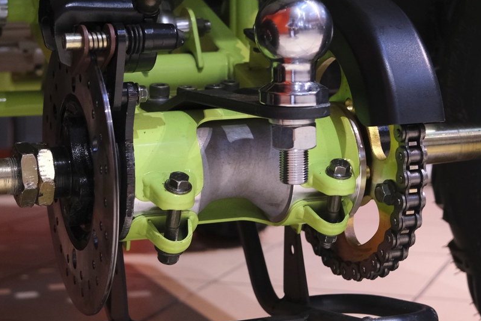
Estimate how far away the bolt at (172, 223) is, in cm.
66.7
